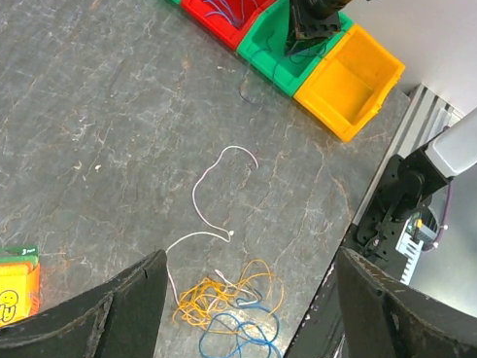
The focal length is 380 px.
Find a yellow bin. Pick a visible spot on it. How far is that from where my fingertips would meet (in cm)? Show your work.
Where the fingertips would meet: pixel (249, 257), depth: about 14.9 cm
Yellow bin: pixel (345, 91), depth: about 71.1 cm
Ahead = object depth - fingertip depth = 71.1 - 14.9 = 56.2 cm
Right of the fingertips: about 17.0 cm
Down from the fingertips: about -23.5 cm
Straight-line distance = sqrt(ahead^2 + right^2 + down^2) = sqrt(56.2^2 + 17.0^2 + (-23.5)^2) = 63.2 cm
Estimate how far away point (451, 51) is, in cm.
71.1
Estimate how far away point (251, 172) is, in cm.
58.8
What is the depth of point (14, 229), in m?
0.46
